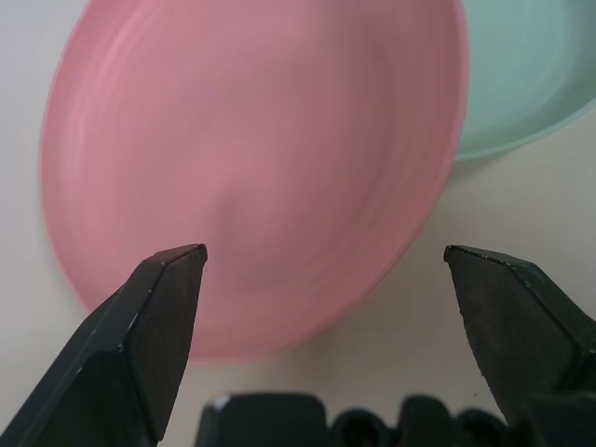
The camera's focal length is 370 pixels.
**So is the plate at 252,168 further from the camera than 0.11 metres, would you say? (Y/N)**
Y

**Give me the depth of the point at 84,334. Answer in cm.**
6.2 centimetres

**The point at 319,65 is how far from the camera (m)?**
0.152 metres

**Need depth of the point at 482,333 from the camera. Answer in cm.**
8.7 centimetres

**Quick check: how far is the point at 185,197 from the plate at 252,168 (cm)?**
3.4 centimetres

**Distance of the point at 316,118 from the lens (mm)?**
149 millimetres

